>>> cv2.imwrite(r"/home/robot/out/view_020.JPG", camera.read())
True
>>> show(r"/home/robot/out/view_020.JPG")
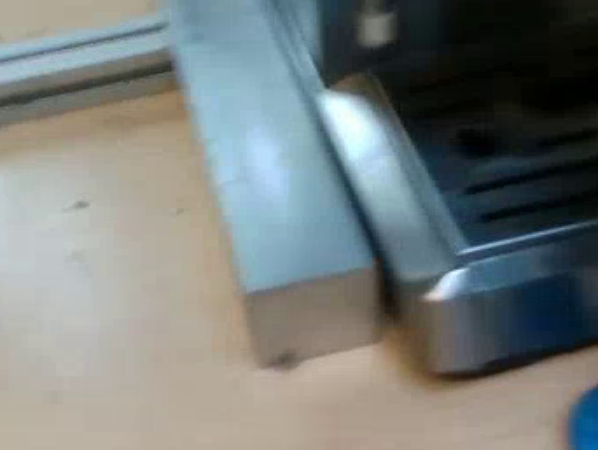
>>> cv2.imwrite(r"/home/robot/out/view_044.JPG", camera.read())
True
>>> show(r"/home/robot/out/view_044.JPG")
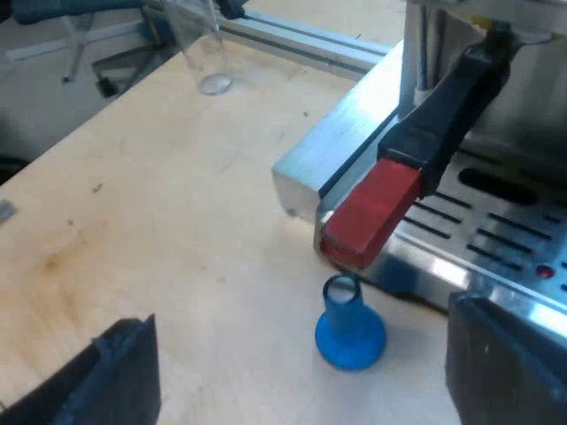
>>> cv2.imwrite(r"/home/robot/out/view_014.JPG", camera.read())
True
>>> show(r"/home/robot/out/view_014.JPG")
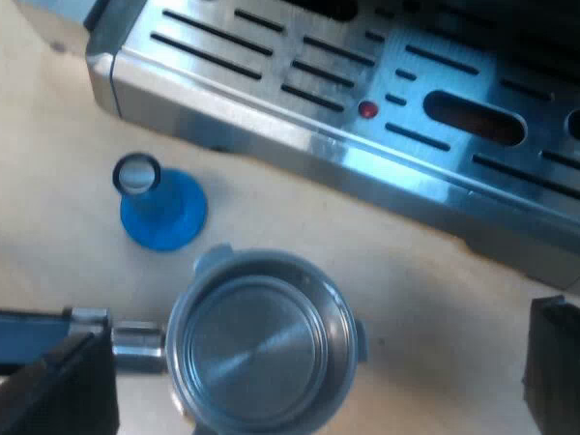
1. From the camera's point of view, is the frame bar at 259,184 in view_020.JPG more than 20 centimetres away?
Yes.
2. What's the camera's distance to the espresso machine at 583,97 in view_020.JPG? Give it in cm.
It's about 45.3 centimetres away.
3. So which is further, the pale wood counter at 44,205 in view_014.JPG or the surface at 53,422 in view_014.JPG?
I'd go with the pale wood counter at 44,205 in view_014.JPG.
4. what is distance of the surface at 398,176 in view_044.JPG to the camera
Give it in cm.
That's 22.1 centimetres.
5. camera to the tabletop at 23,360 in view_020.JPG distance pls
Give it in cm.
About 43.6 centimetres from the camera.
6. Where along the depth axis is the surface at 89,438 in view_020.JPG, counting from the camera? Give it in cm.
It's roughly 41.1 centimetres from the lens.
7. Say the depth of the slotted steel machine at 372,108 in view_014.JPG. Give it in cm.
Close to 31.8 centimetres.
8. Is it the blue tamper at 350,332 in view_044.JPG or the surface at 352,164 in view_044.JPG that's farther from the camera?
The surface at 352,164 in view_044.JPG is further away.
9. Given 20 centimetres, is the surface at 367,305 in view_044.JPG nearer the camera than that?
No.
